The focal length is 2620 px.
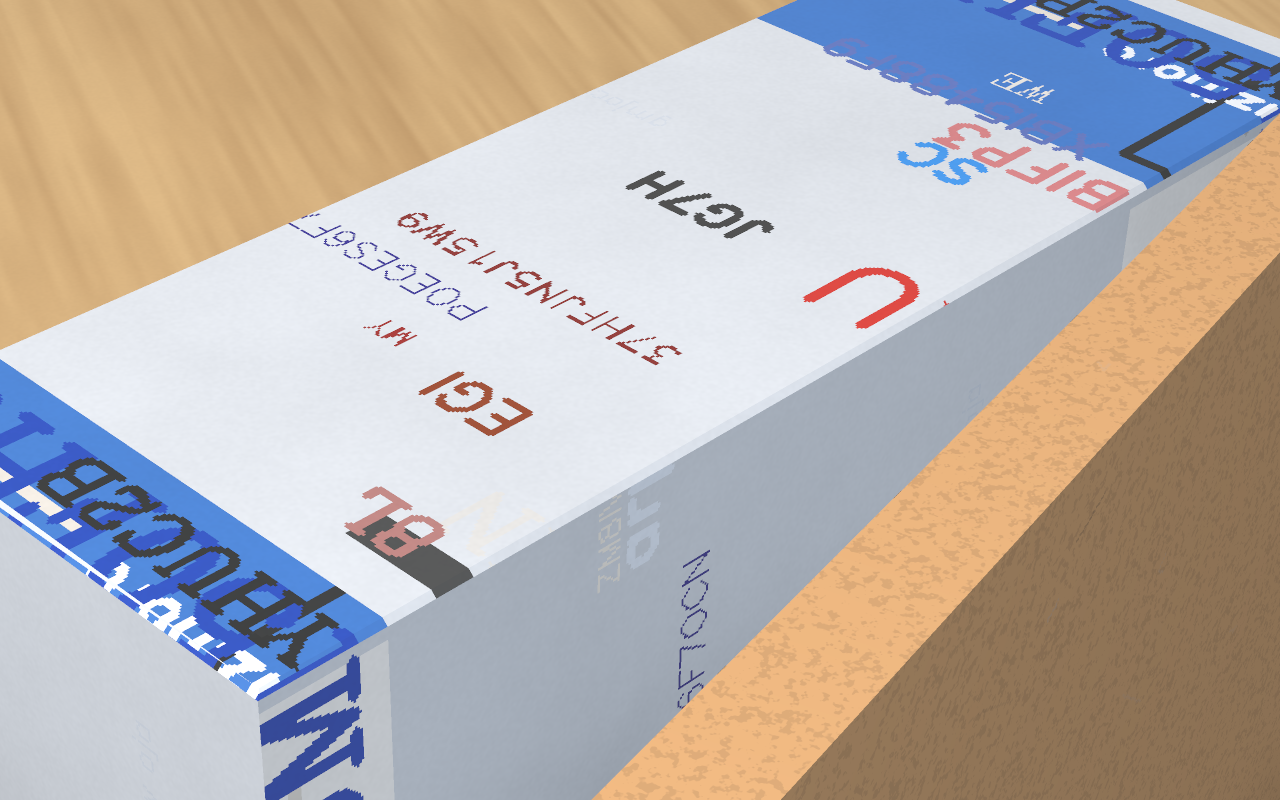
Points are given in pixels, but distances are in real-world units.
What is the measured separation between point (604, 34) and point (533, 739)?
0.272 m

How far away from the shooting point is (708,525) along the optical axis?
316 millimetres

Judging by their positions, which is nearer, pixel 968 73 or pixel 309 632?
pixel 309 632

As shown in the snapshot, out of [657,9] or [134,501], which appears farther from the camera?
[657,9]

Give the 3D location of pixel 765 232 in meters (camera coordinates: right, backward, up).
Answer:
(0.017, -0.349, 0.022)

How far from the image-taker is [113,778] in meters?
0.300

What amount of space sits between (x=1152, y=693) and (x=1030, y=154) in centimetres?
13.1

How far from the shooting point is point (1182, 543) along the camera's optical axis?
0.246 metres

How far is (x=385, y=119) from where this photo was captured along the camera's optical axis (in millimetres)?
518

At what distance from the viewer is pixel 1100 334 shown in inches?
9.02

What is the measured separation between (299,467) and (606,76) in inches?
9.78

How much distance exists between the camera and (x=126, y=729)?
0.293 metres

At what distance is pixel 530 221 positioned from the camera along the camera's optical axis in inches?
13.77

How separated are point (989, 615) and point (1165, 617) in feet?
0.168

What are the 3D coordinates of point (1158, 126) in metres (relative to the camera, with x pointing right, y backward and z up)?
(0.075, -0.377, 0.039)

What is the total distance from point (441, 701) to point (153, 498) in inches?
1.57

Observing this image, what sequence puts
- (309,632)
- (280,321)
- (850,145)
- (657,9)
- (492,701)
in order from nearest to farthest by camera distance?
(309,632) → (492,701) → (280,321) → (850,145) → (657,9)

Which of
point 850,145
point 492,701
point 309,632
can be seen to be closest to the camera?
point 309,632

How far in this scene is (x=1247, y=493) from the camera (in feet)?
0.856

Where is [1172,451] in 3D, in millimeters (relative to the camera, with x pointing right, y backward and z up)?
(47, -233, -5)

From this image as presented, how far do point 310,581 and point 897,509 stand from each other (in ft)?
0.313

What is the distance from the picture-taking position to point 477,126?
517mm
